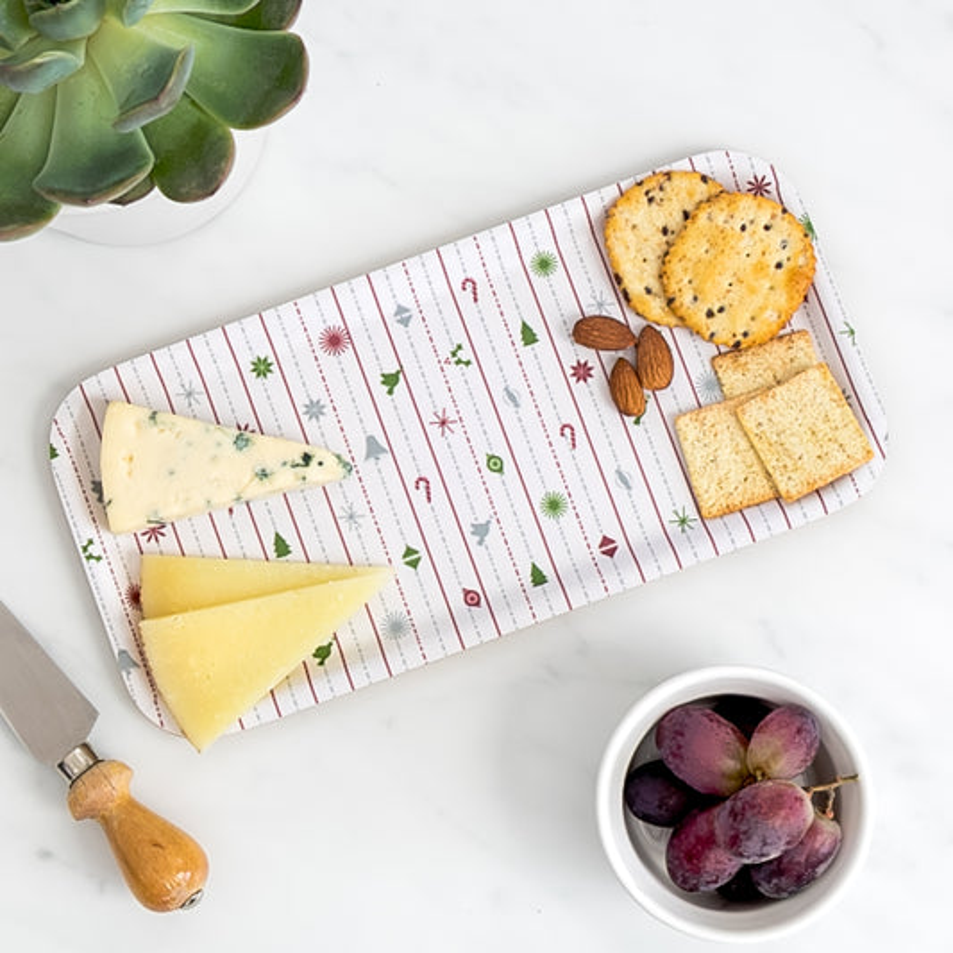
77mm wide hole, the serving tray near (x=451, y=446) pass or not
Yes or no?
No.
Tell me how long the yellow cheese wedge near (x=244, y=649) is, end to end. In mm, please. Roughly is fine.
100
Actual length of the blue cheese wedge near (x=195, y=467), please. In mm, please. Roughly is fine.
96
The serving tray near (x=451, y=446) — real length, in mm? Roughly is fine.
317
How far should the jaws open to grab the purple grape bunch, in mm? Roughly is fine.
78
